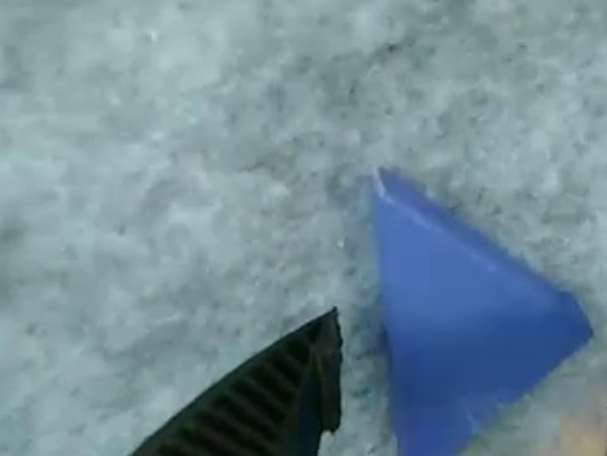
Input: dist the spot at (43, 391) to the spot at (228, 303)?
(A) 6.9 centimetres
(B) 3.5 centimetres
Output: (B) 3.5 centimetres
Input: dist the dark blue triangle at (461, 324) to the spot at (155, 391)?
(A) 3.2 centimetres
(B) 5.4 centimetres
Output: (B) 5.4 centimetres
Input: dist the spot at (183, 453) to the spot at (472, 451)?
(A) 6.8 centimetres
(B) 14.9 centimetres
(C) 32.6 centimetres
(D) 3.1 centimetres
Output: (A) 6.8 centimetres
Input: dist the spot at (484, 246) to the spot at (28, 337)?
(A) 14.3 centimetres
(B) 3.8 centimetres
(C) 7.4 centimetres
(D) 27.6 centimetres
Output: (C) 7.4 centimetres
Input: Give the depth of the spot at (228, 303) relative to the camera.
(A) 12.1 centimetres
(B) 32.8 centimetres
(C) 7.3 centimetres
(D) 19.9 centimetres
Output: (A) 12.1 centimetres
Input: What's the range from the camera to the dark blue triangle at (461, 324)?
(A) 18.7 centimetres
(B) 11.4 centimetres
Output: (B) 11.4 centimetres
